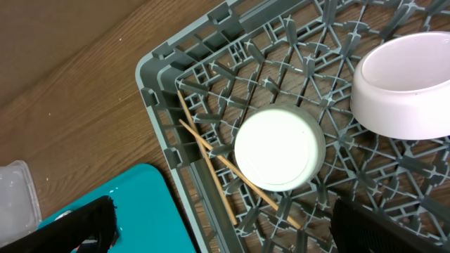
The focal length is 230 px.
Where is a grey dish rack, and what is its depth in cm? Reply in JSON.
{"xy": [269, 51], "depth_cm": 35.8}
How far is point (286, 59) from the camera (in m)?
0.34
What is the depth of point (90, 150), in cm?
50.8
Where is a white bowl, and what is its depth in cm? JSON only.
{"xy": [401, 88], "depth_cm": 20.8}
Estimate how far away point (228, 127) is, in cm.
38.4
